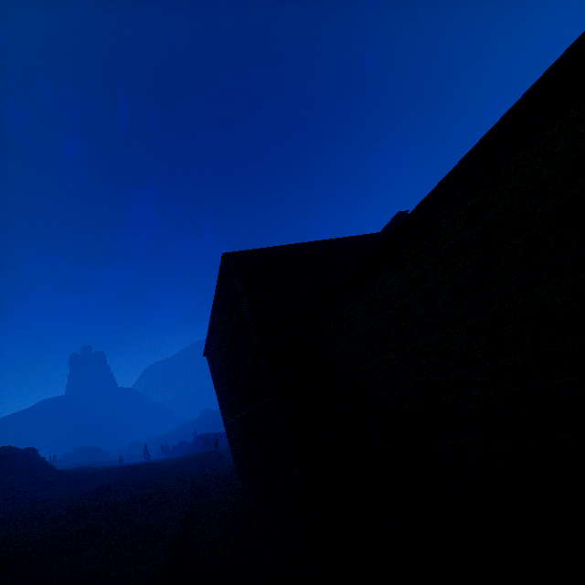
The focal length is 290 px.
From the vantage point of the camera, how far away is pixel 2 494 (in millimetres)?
32250

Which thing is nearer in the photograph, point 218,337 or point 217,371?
point 218,337

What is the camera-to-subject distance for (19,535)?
54.4 ft

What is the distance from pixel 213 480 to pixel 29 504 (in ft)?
64.5

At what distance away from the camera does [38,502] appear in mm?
29969

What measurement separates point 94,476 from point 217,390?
108 feet

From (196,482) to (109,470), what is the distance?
23446 millimetres

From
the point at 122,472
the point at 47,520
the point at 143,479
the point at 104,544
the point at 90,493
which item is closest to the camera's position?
the point at 104,544

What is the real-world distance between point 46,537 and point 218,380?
1240 centimetres

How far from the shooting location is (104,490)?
32.2 metres

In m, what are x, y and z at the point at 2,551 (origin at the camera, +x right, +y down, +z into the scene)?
(-14.28, 12.75, 14.39)

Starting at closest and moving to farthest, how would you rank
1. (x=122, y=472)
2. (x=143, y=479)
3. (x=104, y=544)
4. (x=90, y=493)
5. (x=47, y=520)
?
(x=104, y=544) < (x=47, y=520) < (x=90, y=493) < (x=143, y=479) < (x=122, y=472)

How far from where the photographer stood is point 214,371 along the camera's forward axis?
918 inches

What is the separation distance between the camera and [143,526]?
19953 mm

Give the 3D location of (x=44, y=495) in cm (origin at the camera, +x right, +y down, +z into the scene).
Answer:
(-2848, 2334, 3356)

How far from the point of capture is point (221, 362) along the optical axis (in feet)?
63.8

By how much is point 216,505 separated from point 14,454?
41.0m

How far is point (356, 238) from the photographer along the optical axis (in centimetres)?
1549

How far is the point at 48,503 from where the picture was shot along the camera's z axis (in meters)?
30.2

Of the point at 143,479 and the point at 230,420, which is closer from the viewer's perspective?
the point at 230,420

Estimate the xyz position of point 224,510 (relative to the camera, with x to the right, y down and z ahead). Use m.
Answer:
(-4.46, 14.28, 19.16)

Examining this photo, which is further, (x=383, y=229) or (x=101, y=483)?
(x=101, y=483)

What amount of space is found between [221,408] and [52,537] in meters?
11.4
